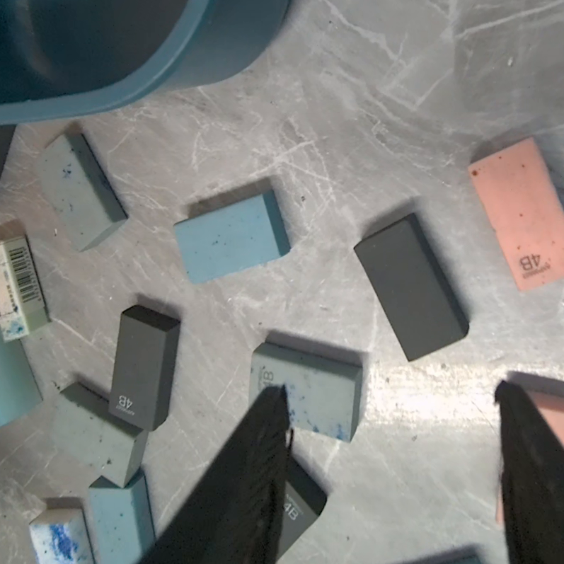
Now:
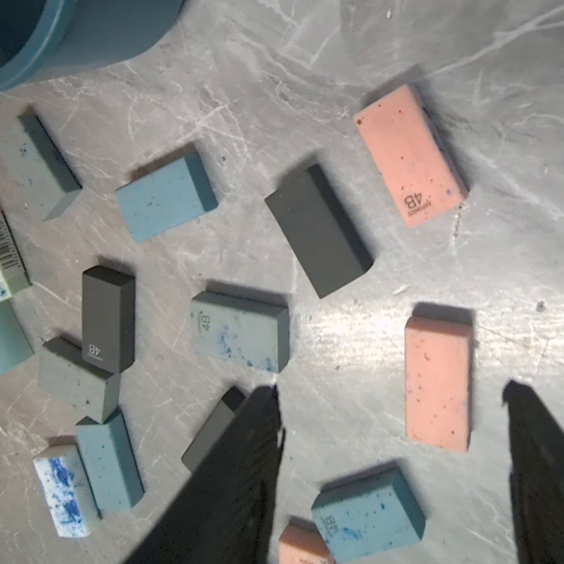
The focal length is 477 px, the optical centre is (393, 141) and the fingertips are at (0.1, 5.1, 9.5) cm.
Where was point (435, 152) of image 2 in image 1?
[559, 212]
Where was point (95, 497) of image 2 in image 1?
out of view
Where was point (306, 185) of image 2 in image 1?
[404, 237]
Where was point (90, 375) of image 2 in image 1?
[115, 430]
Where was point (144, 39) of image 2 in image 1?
[235, 65]
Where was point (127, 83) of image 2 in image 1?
[197, 108]
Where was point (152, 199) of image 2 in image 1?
[218, 238]
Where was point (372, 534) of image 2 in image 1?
out of view
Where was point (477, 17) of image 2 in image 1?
out of view
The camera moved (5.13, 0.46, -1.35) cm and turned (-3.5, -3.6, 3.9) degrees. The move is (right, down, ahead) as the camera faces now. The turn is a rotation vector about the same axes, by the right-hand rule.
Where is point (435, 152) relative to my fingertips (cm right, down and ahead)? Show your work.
Same point in image 1: (559, 212)
Lens distortion: small
Without the rotation = (559, 212) rotated by (3.5, 3.6, -3.9) degrees = (596, 171)
Shift in x = 596 − 435 = 161 px
Pixels from centre = 596 − 393 = 203 px
Depth = (focal length × move right − pixels from centre × move ahead) / shift = (477 × 5.13 − 203 × (-1.35)) / 161 = (2447.01 − (-274.05)) / 161 = 2721.06 / 161 = 16.9 cm
Right of the camera = (x − centre x) × depth / focal length = (435 − 393) × 16.9 / 477 = 1.5 cm
Down from the camera = (y − centre y) × depth / focal length = (152 − 141) × 16.9 / 477 = 0.4 cm
From the fingertips = (right, down, depth) − fingertips = (1.5, 0.4, 16.9) − (0.1, 5.1, 9.5) = (1.4, -4.7, 7.4) cm
Between the fingers? no
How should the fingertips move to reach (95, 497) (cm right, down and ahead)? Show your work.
Same point in image 1: out of view, so can't triangulate
Estimated depth ≈ 25.3 cm
Right of the camera ≈ -15.8 cm
Down from the camera ≈ 17.7 cm
From the fingertips = (right, down, depth) − fingertips = (-15.8, 17.7, 25.3) − (0.1, 5.1, 9.5) = (-15.9, 12.6, 15.8) cm
Between the fingers? no
